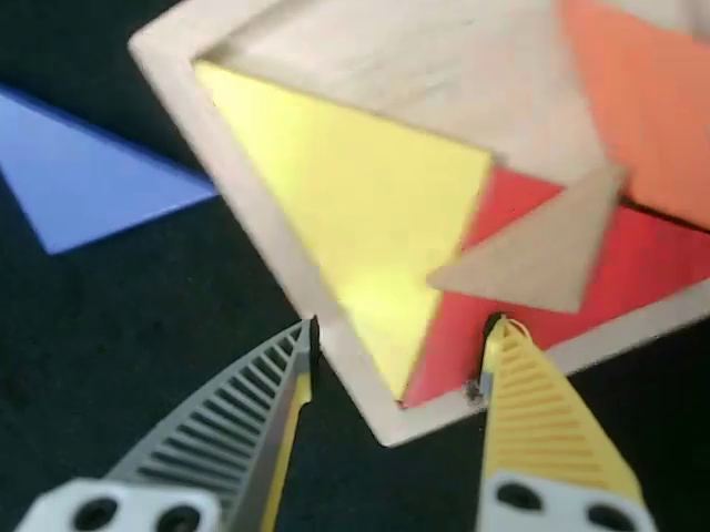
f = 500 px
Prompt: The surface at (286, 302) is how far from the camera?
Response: 137 mm.

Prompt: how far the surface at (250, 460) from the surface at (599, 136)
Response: 103 mm.

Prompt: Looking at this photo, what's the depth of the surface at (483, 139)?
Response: 119 mm.

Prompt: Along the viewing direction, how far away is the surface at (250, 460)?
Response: 82 mm.

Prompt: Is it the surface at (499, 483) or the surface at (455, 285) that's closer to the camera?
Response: The surface at (499, 483).

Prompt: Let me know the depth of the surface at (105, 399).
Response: 148 mm.

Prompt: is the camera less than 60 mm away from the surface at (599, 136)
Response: No.

